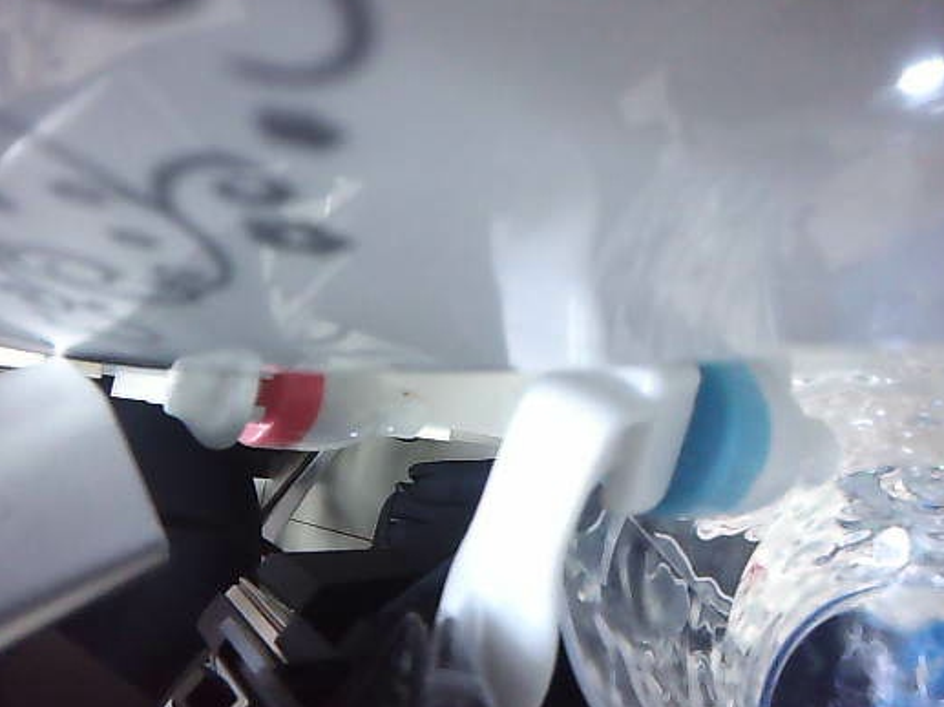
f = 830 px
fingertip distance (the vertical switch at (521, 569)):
13 mm
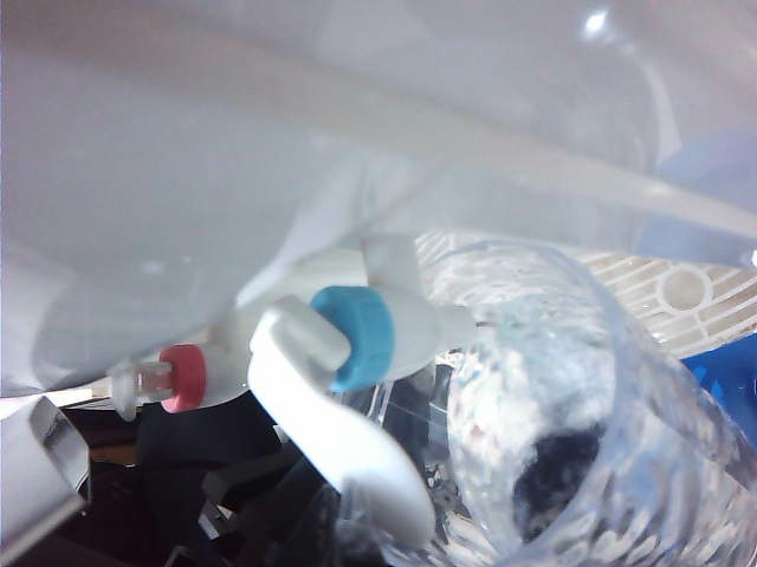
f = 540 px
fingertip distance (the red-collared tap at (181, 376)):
124 mm
